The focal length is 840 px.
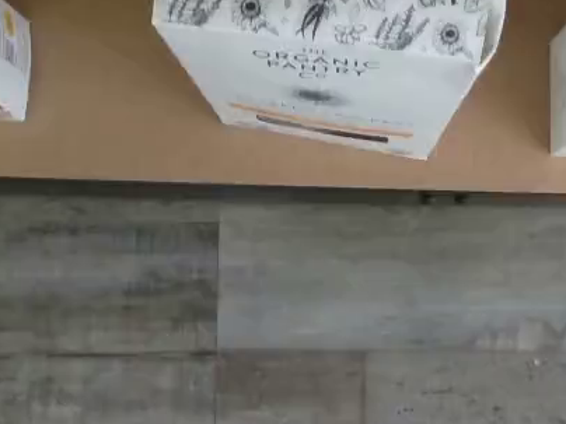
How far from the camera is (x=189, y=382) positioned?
1.791 feet

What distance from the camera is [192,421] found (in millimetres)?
543

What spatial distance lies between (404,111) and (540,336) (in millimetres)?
232

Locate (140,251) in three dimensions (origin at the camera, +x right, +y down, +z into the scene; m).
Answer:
(-0.094, 0.026, 0.559)

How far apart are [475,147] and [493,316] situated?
12.3 cm

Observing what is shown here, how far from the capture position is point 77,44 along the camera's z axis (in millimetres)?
497

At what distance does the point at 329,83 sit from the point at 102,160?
190 mm

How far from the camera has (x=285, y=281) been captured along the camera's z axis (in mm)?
550

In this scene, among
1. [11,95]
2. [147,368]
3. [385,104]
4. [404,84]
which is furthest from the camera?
[147,368]

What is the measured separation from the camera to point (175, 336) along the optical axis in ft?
1.805

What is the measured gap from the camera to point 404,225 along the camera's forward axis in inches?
21.60

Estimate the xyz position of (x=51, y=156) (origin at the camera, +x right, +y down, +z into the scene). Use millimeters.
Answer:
(-133, -32, 493)

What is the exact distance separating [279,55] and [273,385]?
0.278 metres

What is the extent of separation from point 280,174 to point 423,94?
6.03 inches

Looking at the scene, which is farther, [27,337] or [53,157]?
[27,337]

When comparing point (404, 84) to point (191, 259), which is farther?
point (191, 259)

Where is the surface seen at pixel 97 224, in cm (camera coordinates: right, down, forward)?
(-12.2, 0.9, 56.3)

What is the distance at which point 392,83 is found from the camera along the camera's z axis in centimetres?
33.6

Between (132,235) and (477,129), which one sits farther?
(132,235)

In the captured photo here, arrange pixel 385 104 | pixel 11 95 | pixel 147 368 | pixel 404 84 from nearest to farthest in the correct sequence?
pixel 404 84 < pixel 385 104 < pixel 11 95 < pixel 147 368

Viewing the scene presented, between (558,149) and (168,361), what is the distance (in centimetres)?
27.5

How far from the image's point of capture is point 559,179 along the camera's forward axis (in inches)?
18.65

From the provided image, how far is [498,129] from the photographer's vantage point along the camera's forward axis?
47.7cm
